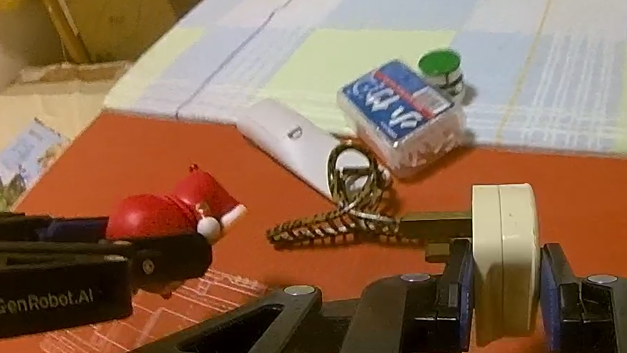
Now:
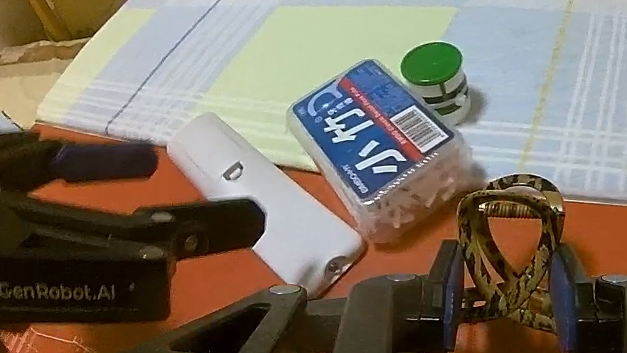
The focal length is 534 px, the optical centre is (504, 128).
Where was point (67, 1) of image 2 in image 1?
[90, 28]
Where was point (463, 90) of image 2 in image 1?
[461, 82]
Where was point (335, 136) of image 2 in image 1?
[374, 105]
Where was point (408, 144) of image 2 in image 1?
[424, 109]
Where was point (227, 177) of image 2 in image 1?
[291, 136]
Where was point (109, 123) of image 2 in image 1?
[179, 109]
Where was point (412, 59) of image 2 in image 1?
[426, 60]
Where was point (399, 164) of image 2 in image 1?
[418, 121]
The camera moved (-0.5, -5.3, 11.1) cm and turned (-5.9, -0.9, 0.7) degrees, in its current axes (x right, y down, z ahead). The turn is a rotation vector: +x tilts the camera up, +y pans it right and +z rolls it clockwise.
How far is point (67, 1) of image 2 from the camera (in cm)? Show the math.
Match in image 1: (90, 28)
Lens distortion: too large to triangulate
Depth by eye: about 93.5 cm
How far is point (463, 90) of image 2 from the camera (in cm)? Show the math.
Match in image 1: (461, 82)
Lens distortion: small
With the camera's turn undone = (461, 82) rotated by (5.9, 0.9, -0.7) degrees = (468, 26)
Shift in y = 26 - 90 = -64 px
Pixels from centre = 26 - 128 = -102 px
Depth = (focal length * move down - pixels from centre * move ahead) / shift = (534 * (-5.3) - (-102) * 11.1) / (-64) = (-2830.2 - (-1132.2)) / (-64) = -1698 / (-64) = 26.5 cm
